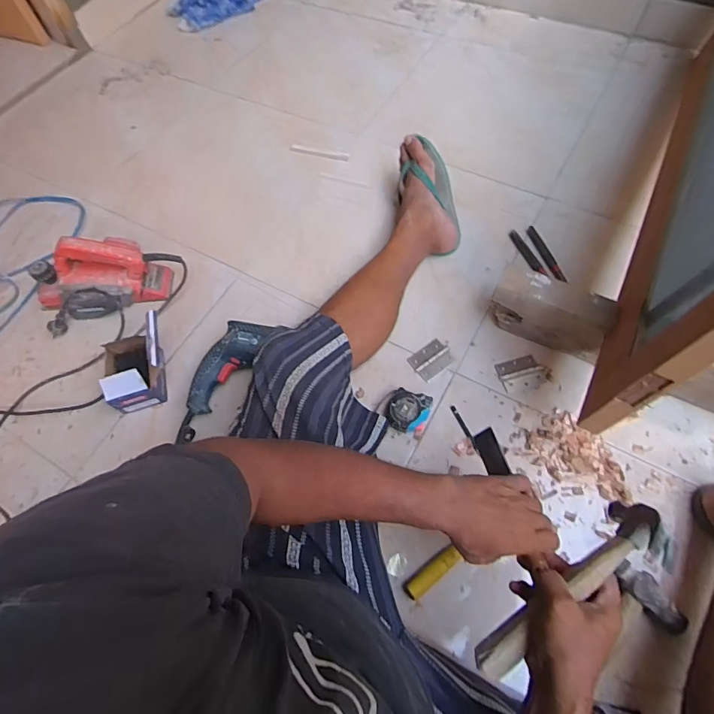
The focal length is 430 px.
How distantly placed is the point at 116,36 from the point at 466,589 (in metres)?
1.827

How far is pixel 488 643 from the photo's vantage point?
1.564 feet

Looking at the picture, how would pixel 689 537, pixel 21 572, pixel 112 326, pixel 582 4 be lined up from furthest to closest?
pixel 582 4 > pixel 112 326 > pixel 689 537 > pixel 21 572

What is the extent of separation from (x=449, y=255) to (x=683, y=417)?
0.519 m

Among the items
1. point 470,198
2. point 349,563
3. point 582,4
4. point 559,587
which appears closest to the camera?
point 559,587

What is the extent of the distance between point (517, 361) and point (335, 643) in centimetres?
59.4

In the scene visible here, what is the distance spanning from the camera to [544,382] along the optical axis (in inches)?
30.82

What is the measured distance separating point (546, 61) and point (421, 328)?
3.096 ft

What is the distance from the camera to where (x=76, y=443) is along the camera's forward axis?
783mm

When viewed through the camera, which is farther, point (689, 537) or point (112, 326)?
point (112, 326)

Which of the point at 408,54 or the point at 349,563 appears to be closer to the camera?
the point at 349,563

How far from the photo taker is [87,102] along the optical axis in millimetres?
1251

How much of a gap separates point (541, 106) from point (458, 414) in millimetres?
898

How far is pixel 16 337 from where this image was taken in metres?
0.896

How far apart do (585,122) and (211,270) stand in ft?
3.269

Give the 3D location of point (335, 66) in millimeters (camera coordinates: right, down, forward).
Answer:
(-61, -823, 1224)

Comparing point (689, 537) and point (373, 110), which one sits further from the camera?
point (373, 110)

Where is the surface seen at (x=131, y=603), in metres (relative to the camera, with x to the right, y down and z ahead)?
(-0.102, 0.111, 0.194)

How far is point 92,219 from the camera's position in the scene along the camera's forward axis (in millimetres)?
1011

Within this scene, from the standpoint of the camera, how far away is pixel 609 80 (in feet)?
3.818

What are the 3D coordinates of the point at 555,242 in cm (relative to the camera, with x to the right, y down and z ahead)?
(41.8, -24.1, 90.9)

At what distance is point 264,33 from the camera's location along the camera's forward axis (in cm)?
135.1

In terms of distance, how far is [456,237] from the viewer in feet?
2.942
